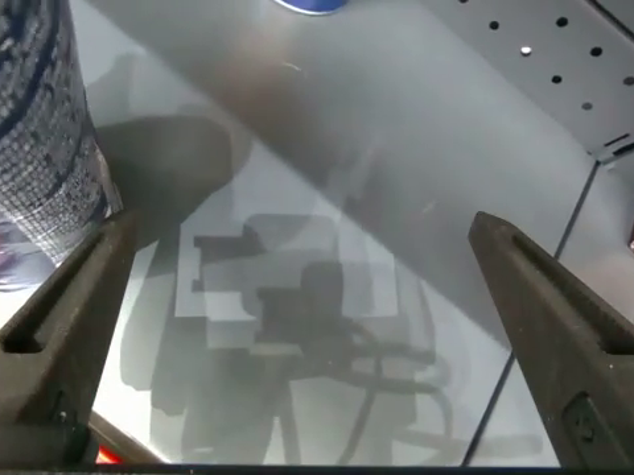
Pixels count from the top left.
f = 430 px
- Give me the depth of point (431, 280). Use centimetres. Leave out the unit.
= 23.0
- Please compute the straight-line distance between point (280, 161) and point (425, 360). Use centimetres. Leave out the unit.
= 12.5
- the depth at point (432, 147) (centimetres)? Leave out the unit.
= 24.1
